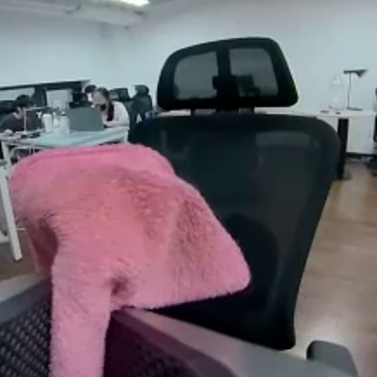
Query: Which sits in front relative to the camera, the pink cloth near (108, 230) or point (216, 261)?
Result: The pink cloth near (108, 230)
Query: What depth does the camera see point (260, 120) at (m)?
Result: Roughly 0.606 metres
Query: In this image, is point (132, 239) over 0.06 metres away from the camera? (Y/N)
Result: Y
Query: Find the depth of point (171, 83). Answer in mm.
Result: Roughly 647 millimetres
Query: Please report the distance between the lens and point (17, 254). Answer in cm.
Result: Roughly 153.1 centimetres
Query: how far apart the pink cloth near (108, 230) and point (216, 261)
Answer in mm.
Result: Roughly 47 millimetres
